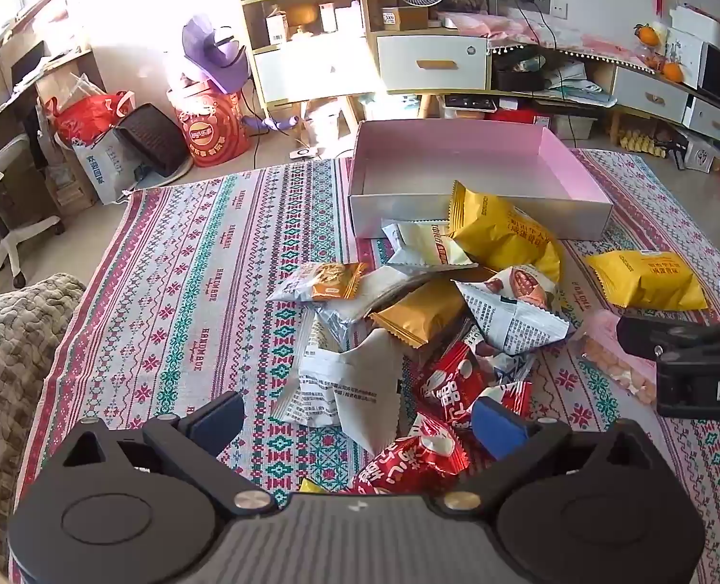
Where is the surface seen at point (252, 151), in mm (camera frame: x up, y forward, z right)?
(551, 1264, -412)

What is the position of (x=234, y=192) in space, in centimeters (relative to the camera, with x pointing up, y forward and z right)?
(12.2, 40.4, -15.2)

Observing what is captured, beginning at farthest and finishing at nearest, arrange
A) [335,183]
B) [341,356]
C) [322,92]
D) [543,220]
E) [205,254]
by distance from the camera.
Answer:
1. [322,92]
2. [335,183]
3. [205,254]
4. [543,220]
5. [341,356]

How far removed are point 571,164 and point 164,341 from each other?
0.431m

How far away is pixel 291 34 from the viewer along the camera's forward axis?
0.949 meters

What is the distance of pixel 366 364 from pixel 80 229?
1.545 meters

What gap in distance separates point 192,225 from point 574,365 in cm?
38.8

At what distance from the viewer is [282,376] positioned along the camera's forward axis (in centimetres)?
22.4

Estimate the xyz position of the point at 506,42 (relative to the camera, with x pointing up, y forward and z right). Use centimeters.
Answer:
(83.4, 89.1, 47.8)

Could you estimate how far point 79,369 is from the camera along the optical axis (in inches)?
9.42

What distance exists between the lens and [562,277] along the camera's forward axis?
25.7cm

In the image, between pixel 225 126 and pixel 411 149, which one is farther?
pixel 225 126

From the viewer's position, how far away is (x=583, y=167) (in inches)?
11.67

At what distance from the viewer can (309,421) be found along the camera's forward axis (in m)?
0.190

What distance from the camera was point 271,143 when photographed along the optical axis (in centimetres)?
127.2

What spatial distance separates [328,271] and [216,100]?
3.919ft

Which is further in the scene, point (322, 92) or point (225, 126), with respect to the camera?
point (225, 126)

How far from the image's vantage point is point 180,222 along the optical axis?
0.374m

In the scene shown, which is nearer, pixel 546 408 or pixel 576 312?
pixel 546 408

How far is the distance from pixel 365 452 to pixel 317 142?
1241 millimetres

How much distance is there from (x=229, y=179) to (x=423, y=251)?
308mm

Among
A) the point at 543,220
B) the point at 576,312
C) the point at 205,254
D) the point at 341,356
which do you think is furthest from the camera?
the point at 205,254

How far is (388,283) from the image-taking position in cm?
22.5
